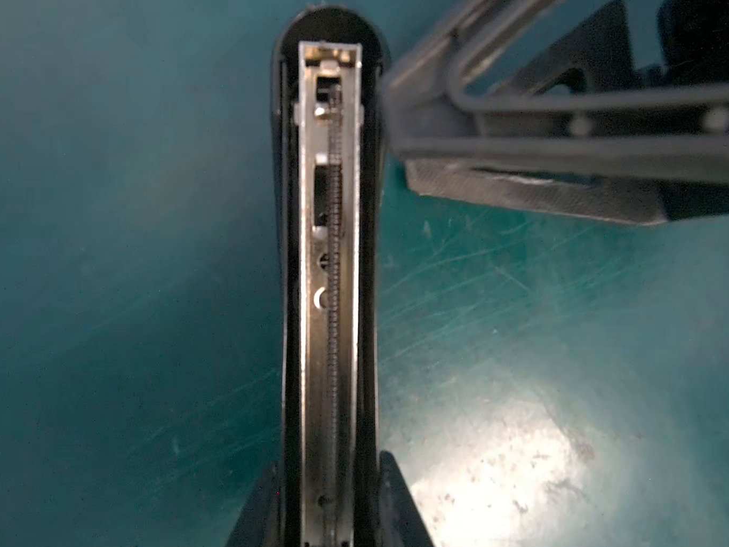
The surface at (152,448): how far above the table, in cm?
approximately 0.0 centimetres
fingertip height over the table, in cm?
approximately 3.1 centimetres
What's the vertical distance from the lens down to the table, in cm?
approximately 13.0 centimetres
